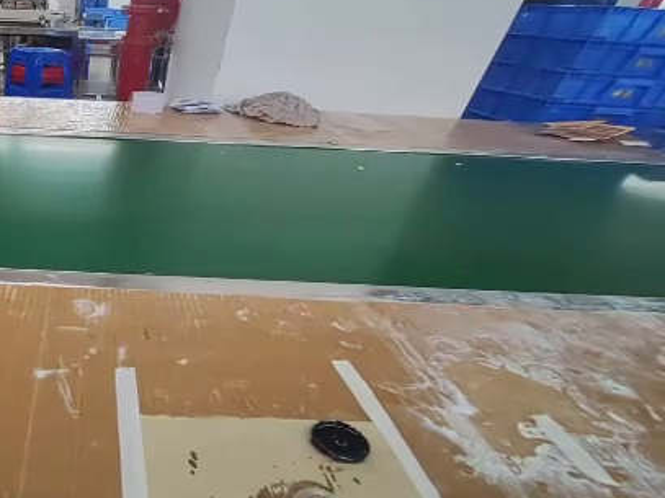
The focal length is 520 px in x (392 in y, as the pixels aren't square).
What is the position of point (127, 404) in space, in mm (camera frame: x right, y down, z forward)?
(-136, 150, 368)

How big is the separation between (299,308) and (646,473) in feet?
0.81

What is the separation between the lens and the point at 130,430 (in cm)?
34.9

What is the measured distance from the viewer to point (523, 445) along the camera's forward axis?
47.9 centimetres

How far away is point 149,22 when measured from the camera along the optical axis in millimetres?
1674

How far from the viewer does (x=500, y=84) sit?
225.8 cm

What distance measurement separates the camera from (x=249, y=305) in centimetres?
53.1

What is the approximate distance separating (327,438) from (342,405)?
1.87 inches

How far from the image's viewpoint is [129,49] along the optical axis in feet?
5.75

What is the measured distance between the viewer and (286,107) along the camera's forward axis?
132.9 cm

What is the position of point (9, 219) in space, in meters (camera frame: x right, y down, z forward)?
(-0.852, -0.093, 1.291)

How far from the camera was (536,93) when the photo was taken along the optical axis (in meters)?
2.18

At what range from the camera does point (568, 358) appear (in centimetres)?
60.8

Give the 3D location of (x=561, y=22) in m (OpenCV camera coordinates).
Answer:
(0.657, -0.946, 2.052)
